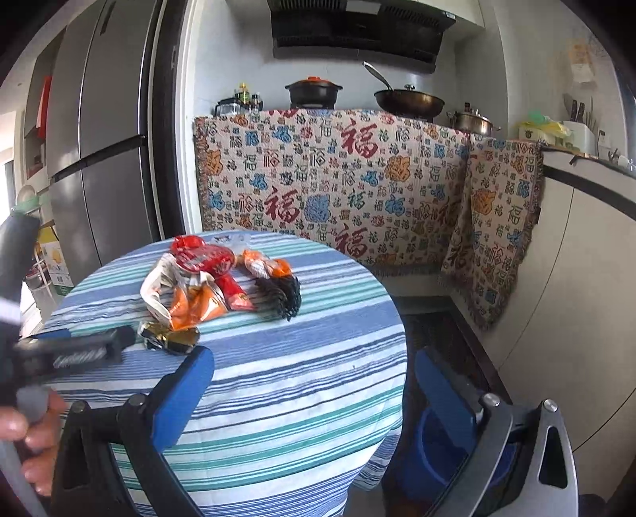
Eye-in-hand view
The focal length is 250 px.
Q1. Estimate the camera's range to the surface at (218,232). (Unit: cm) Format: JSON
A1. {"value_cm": 63.6}

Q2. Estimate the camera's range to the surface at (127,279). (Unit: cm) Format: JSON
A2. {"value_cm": 40.3}

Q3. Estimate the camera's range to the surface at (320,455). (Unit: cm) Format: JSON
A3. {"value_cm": 17.0}

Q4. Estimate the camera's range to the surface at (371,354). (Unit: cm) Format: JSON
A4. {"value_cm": 28.0}

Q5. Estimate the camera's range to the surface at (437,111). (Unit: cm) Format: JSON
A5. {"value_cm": 77.9}

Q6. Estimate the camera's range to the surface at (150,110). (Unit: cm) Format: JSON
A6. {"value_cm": 54.1}

